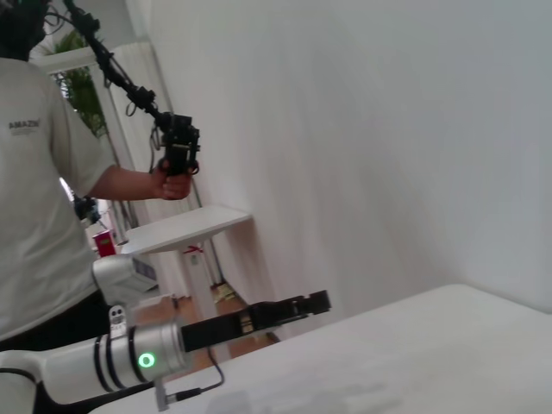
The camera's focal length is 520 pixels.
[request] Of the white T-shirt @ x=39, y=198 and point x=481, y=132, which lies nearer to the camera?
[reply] point x=481, y=132
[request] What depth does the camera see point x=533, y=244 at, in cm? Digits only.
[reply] 68.5
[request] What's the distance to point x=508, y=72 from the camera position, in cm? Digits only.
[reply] 63.5
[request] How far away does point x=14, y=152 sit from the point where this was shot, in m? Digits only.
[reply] 1.054
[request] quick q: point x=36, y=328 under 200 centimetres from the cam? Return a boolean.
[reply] true
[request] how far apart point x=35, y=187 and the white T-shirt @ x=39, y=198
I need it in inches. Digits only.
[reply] 1.0
